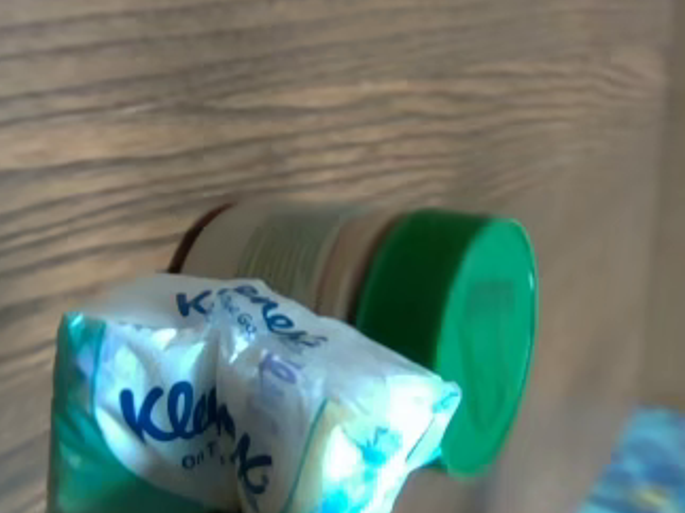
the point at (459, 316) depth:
15.8 cm
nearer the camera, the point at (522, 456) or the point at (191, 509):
the point at (191, 509)
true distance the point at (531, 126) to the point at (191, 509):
39.1 cm
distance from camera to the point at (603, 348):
67.8 cm
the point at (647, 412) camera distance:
87.7 cm
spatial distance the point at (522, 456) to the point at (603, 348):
21.7 cm
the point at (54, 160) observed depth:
15.9 cm
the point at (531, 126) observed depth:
43.8 cm
